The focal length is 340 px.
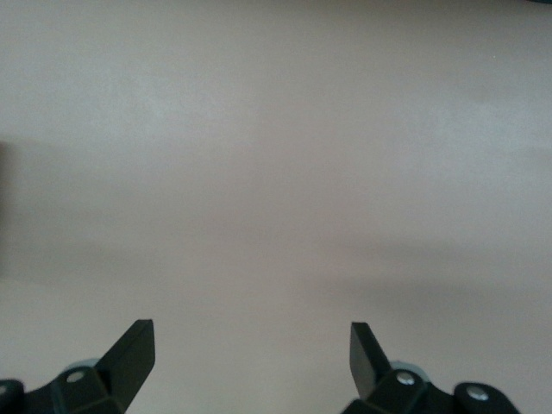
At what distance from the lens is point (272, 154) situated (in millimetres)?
550

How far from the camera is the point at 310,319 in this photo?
0.586 meters

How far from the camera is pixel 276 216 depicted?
56.3 centimetres

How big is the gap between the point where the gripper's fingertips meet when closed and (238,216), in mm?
408

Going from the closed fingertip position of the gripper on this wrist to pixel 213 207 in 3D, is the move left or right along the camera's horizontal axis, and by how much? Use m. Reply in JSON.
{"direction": "left", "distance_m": 0.098}

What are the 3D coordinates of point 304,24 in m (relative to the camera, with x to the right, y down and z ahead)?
(0.041, -0.289, 0.522)

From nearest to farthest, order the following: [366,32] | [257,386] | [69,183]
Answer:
1. [366,32]
2. [69,183]
3. [257,386]

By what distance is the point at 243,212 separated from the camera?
56.4cm

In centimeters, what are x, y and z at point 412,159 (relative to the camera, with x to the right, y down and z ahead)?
(22.1, -8.1, 54.6)

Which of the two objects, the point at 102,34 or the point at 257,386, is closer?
the point at 102,34

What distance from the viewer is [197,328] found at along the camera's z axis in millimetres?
593

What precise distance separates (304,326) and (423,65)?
0.476m

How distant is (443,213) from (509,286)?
0.176m

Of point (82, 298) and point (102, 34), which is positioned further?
point (82, 298)

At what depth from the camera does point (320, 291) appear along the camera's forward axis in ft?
1.899

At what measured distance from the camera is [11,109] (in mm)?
549

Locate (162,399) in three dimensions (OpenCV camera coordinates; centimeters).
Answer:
(-21.4, 35.4, 61.2)

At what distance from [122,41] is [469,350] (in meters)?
0.789

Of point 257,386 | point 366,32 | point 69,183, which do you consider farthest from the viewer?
point 257,386

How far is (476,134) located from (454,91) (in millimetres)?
78

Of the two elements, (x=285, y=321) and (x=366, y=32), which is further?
(x=285, y=321)

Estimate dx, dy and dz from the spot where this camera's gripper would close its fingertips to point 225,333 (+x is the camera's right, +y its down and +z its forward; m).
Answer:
(-0.083, 0.163, 0.429)

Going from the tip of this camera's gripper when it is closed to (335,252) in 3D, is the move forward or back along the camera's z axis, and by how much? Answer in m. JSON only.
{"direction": "forward", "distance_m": 0.405}

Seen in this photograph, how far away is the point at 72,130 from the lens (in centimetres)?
55.2

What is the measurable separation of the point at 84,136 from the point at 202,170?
0.204 m

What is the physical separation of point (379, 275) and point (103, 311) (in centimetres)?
49.1

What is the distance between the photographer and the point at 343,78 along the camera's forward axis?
53.2 centimetres
